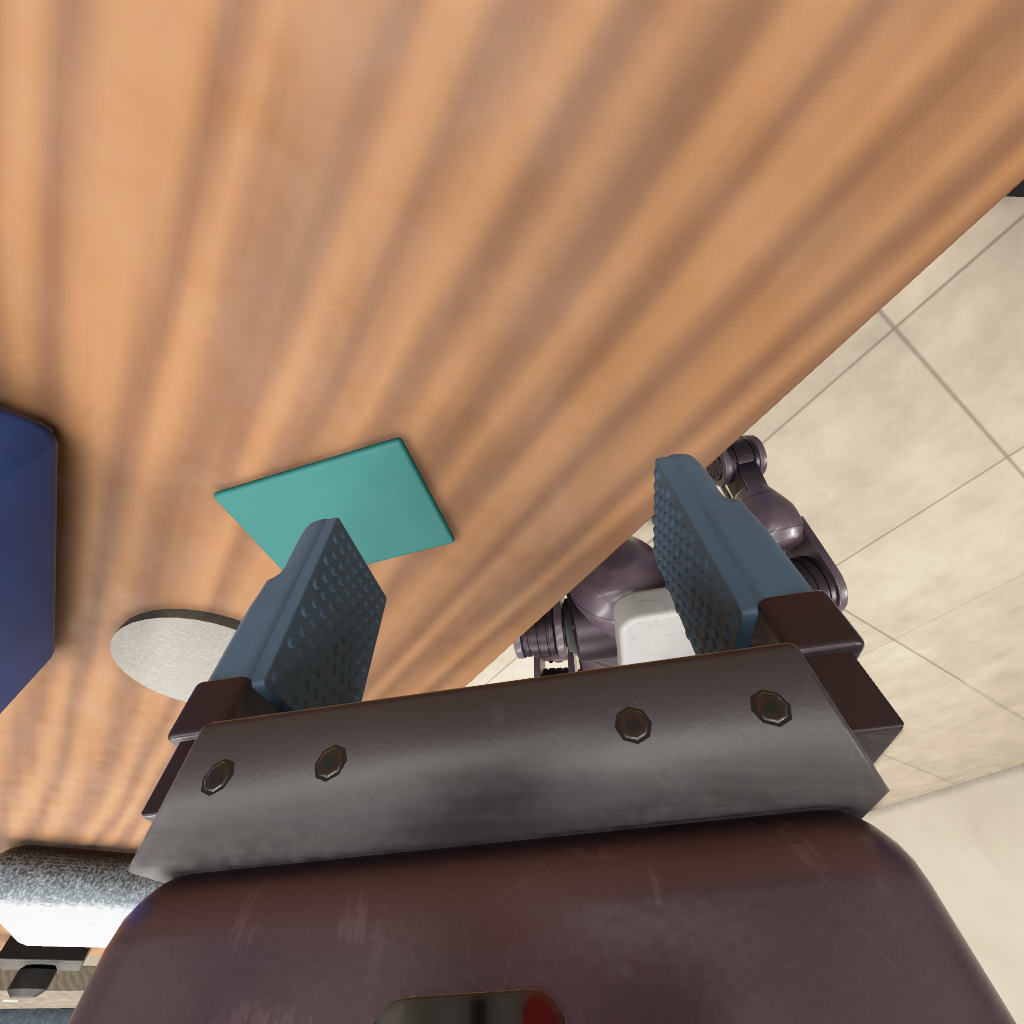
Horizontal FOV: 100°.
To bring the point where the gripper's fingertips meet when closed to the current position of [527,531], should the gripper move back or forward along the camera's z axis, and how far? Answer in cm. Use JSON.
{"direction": "forward", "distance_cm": 7.7}

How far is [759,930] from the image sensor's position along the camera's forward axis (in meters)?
0.040

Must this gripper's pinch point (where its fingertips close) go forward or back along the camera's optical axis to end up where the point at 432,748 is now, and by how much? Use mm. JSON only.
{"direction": "back", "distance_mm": 71}

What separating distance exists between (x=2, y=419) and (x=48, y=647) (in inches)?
6.20

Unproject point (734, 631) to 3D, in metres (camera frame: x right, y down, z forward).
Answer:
(0.042, 0.022, 0.080)

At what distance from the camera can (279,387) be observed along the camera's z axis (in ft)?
0.522

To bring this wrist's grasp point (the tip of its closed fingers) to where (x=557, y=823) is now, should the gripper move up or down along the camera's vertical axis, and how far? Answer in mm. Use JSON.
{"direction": "down", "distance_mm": 29}

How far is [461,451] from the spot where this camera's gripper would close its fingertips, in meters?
0.061

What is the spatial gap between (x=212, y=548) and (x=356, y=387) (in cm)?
12.0

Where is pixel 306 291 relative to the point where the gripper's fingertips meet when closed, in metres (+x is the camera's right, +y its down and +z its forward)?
(-0.065, -0.080, 0.008)

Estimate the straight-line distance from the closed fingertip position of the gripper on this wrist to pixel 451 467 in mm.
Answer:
63

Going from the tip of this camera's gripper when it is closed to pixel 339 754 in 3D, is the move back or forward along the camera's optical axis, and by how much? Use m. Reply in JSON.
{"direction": "back", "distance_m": 0.069}

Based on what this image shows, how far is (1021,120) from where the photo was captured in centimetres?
11.8

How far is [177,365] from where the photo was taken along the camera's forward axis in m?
0.153

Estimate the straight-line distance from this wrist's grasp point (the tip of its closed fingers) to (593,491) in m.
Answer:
0.076

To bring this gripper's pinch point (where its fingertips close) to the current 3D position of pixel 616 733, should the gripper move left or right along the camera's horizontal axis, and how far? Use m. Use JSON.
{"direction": "right", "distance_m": 0.016}

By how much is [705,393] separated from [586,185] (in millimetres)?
84

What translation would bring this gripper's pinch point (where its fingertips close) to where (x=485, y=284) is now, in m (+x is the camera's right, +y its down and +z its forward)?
(-0.006, -0.082, 0.009)

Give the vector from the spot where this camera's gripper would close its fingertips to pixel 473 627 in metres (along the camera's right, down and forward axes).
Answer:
(-0.021, 0.062, 0.123)

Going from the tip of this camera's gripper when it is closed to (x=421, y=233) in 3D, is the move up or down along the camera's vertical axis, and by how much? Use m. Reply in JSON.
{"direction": "up", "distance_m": 0.093}
